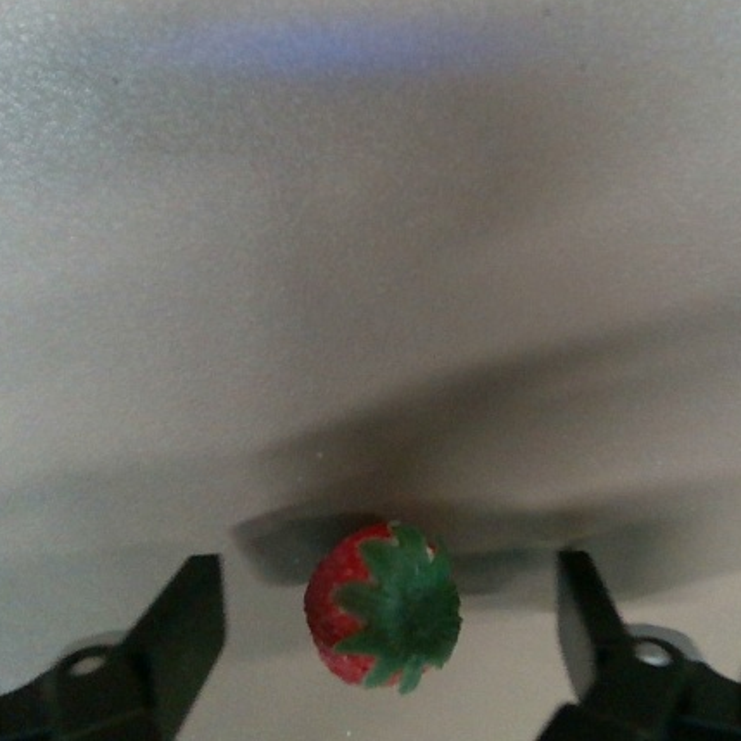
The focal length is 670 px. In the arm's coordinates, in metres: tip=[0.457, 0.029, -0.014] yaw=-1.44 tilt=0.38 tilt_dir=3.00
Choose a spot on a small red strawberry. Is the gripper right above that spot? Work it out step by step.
Small red strawberry: pixel (382, 603)
Where the gripper would land: (390, 572)
Gap right in the picture ≈ 0.002 m
Gap up in the picture ≈ 0.019 m, ignoring height (the point only appears below the landing spot because of the viewpoint)
Picture right, in the arm's axes = (cos(yaw), sin(yaw)) = (cos(-1.44), sin(-1.44)) = (0.130, -0.991)
Picture up, in the arm's axes = (-sin(yaw), cos(yaw)) = (0.991, 0.130)
Move = gap right × picture right + gap up × picture up = 0.002 × (0.130, -0.991) + 0.019 × (0.991, 0.130) = (0.019, 0.000) m
Target = tip + move = (0.457, 0.029) + (0.019, 0.000) = (0.476, 0.029) m
Length of the move = √(0.019² + 0.000²) = 0.019 m
Lined up (within 0.02 m)? 0.019 < 0.02, so yes
